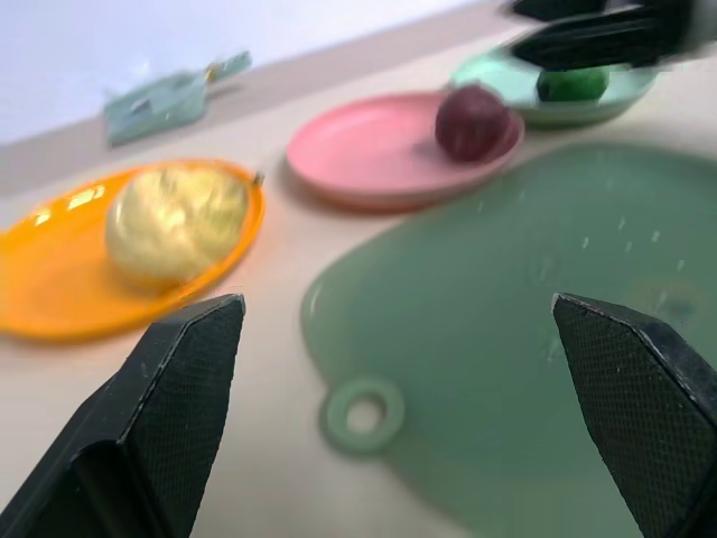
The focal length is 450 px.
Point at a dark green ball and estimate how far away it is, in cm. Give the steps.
Pixel: (570, 83)
Edges: (537, 86), (607, 84)
Span in the image = sqrt((607 - 537)^2 + (86 - 84)^2) = 70 px
Physical span: about 5.7 cm
Depth = focal length * physical span / span in the image = 450 * 5.7 / 70 = 36.6 cm
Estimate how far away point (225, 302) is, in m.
0.09
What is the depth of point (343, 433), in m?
0.19
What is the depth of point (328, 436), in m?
0.19
